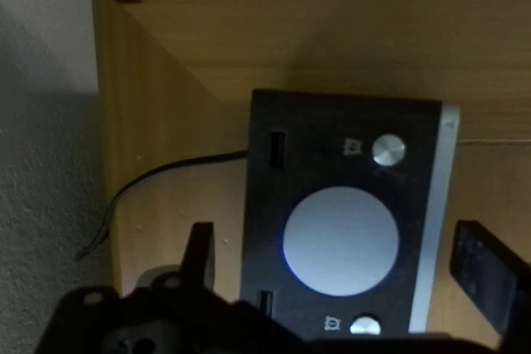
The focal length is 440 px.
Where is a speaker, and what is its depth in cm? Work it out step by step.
Pixel: (352, 153)
Edges: (245, 212), (441, 224)
Span in the image = √((441 - 245)² + (224 - 212)²) = 196 px
True span ≈ 6.6 cm
Distance = focal length × true span / span in the image = 440 × 6.6 / 196 = 14.8 cm
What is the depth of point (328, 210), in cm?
15.0
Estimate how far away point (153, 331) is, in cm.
11.4
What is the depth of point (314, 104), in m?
0.147
